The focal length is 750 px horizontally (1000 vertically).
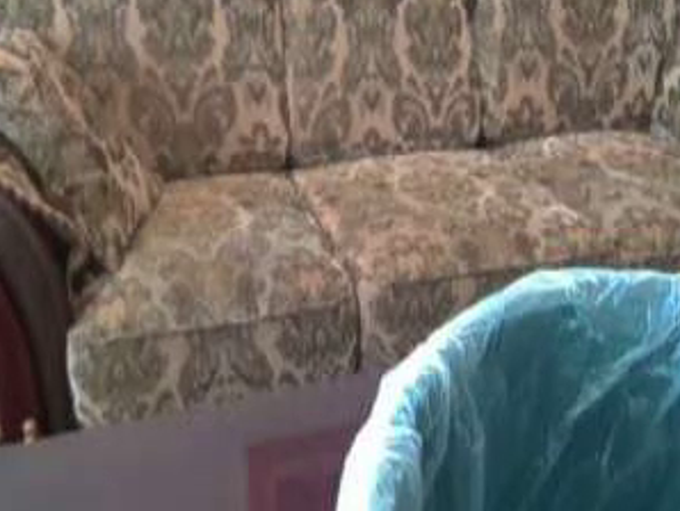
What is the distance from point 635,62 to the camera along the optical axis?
214.6 centimetres

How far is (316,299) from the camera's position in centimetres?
142.0

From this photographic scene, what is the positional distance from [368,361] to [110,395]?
0.493m

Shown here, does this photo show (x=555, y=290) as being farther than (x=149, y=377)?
No

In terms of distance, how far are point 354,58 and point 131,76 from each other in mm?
559

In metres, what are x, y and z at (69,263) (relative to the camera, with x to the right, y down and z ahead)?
(-0.507, 0.012, 1.392)

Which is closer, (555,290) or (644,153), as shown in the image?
(555,290)

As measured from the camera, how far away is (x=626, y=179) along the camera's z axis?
1.791 meters

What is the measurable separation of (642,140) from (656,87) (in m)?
0.212

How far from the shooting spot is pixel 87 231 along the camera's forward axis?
1.412 m

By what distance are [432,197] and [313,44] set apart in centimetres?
47.0

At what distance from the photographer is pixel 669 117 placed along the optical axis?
6.996 ft

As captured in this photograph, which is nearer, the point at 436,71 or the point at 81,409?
the point at 81,409

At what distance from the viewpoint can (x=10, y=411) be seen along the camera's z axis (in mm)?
1334

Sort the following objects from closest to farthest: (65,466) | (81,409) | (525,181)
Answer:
1. (65,466)
2. (81,409)
3. (525,181)

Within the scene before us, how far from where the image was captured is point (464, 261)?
1486 mm

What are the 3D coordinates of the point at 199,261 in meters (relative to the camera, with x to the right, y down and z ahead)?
(-0.272, 0.010, 1.446)

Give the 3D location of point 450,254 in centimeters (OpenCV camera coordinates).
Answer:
(22.0, 0.0, 149.4)

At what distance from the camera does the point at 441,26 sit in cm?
201.1

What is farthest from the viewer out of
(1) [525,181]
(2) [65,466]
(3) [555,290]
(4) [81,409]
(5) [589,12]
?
(5) [589,12]

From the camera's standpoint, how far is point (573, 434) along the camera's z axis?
335 mm

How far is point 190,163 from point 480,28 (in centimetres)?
82.4

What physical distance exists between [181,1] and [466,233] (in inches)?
31.91
